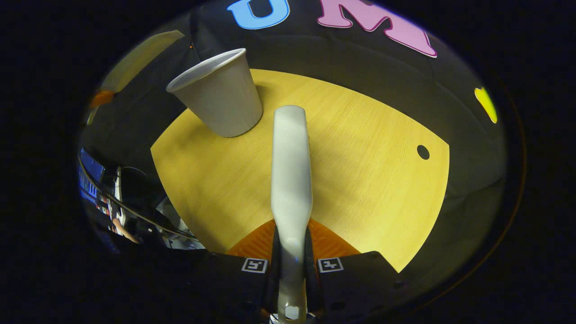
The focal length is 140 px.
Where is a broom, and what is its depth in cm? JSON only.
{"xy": [291, 180], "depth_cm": 11.4}
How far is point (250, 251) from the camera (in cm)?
8.3
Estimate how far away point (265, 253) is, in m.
0.082
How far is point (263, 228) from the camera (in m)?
0.116
